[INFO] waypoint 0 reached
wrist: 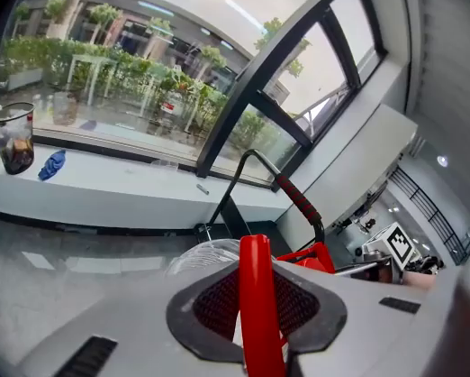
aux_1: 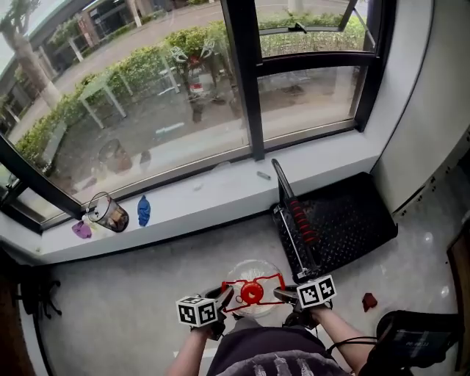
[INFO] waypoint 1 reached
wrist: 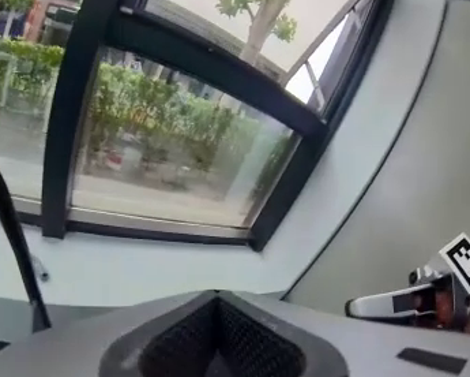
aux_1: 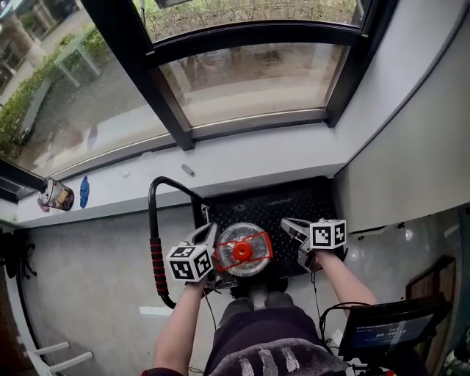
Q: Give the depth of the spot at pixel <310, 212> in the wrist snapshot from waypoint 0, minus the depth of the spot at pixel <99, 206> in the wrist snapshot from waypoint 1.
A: -35.6 centimeters
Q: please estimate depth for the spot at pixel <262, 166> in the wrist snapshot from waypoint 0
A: 139.3 centimeters
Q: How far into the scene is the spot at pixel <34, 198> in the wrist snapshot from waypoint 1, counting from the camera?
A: 52.4 centimeters
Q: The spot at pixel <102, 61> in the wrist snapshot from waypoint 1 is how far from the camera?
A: 43.7 centimeters
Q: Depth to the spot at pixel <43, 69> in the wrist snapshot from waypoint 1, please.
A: 40.0 centimeters
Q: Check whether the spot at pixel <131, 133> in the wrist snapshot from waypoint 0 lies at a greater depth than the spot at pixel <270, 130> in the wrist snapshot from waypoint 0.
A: No
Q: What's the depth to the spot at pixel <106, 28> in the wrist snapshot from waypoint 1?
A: 35.5 centimeters
